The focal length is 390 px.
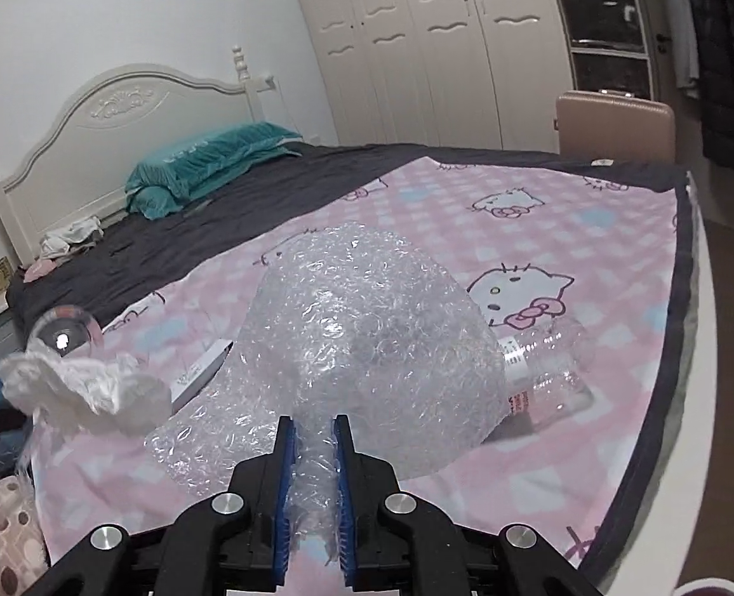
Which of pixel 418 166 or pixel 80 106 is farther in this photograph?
pixel 80 106

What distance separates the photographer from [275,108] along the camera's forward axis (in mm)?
2093

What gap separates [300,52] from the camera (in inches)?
84.26

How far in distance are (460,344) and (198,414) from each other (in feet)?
0.340

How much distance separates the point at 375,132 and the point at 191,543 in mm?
2492

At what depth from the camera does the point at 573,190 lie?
0.766 meters

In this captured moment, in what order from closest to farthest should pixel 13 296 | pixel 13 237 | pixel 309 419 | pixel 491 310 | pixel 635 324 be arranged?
pixel 309 419 → pixel 635 324 → pixel 491 310 → pixel 13 296 → pixel 13 237

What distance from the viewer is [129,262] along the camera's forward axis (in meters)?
0.917

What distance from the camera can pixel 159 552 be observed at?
5.8 cm

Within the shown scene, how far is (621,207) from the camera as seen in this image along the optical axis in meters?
0.647

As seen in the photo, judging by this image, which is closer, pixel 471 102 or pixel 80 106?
pixel 80 106

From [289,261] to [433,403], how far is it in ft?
0.267

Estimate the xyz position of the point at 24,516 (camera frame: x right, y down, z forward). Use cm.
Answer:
(-35.6, 22.6, 24.3)

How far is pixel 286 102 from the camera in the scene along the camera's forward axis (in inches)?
84.57

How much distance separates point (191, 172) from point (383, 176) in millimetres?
833

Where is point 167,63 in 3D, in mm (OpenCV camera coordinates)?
(-950, -1237, 1545)

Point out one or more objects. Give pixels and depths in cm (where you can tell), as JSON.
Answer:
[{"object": "clear empty plastic bottle", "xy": [547, 367]}, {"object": "teal pillow", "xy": [204, 164], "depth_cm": 145.8}, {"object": "dark grey bedcover", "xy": [166, 240], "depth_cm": 100.4}, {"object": "white headboard", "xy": [115, 113], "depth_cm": 141.0}]

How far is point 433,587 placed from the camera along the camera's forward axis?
0.051m
